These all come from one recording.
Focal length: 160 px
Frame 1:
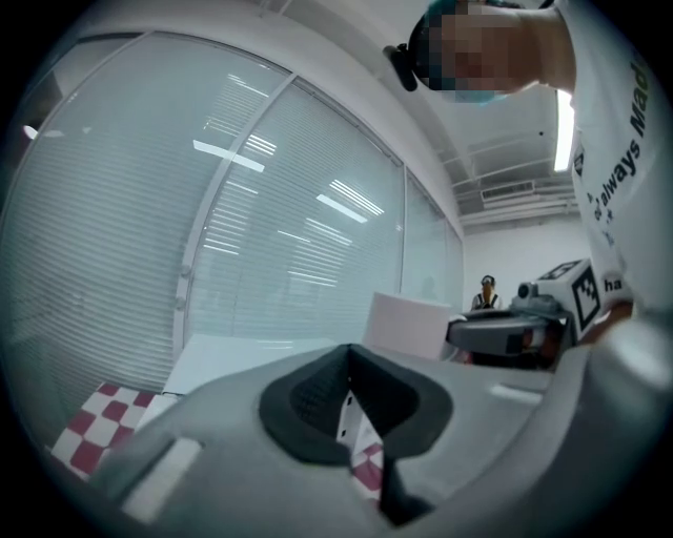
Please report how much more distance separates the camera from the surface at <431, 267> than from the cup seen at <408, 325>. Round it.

around 1.4 metres

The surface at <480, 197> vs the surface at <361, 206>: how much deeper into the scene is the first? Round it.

around 1.6 metres

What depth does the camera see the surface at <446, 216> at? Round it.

around 2.0 metres

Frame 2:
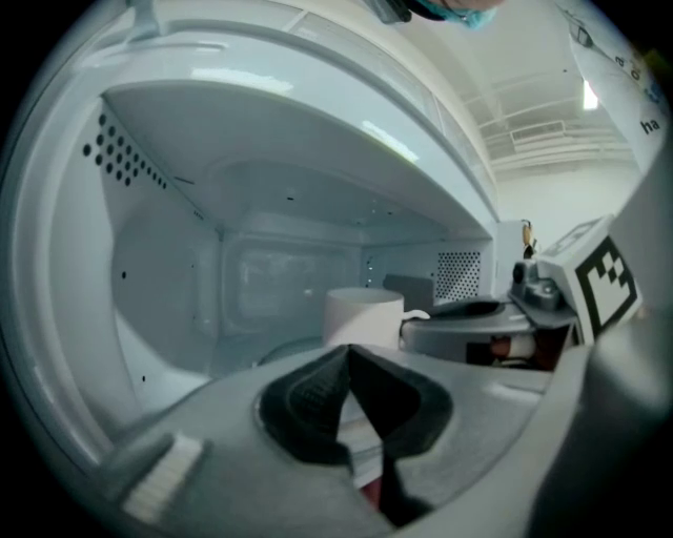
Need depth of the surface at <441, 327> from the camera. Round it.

around 0.1 metres

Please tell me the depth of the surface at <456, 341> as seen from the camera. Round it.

around 0.1 metres

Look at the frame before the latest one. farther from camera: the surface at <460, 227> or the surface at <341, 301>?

the surface at <460, 227>

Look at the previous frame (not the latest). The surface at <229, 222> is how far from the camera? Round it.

around 0.5 metres

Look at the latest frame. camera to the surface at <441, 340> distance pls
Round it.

around 0.1 metres

